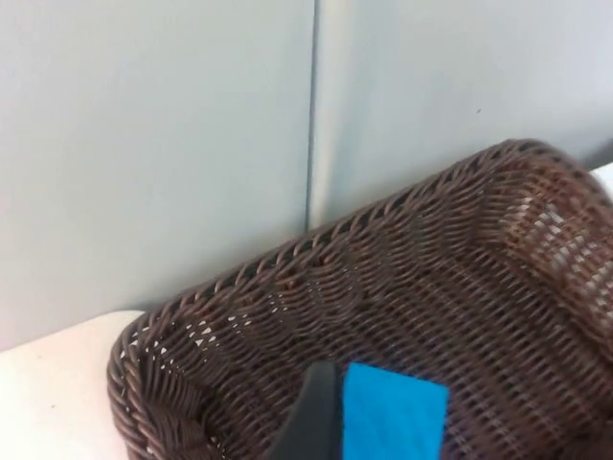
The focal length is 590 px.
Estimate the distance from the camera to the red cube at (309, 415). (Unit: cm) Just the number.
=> Can't see any red cube
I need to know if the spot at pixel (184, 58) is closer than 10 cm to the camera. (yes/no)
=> No
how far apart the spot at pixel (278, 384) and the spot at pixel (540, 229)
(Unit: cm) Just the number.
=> 18.6
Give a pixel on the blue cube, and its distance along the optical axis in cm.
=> (396, 421), 27.8 cm
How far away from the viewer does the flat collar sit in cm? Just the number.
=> Not in view
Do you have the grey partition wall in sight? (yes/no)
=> Yes
